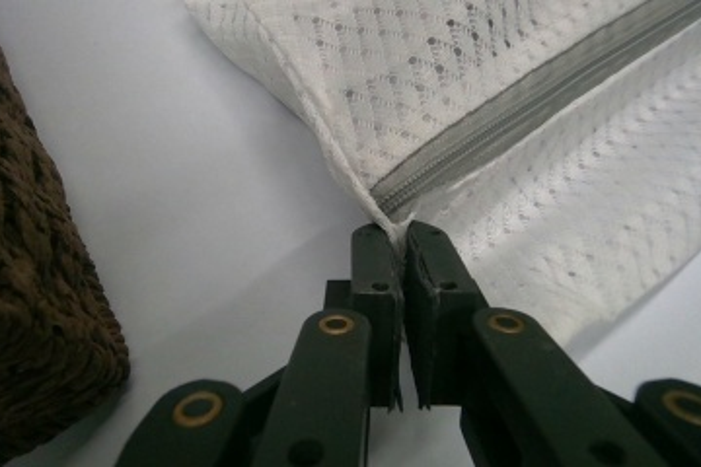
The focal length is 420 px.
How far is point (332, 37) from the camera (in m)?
0.117
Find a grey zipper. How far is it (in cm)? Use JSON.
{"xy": [532, 107], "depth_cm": 12.1}
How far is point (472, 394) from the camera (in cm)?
6.6
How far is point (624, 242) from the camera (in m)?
0.115
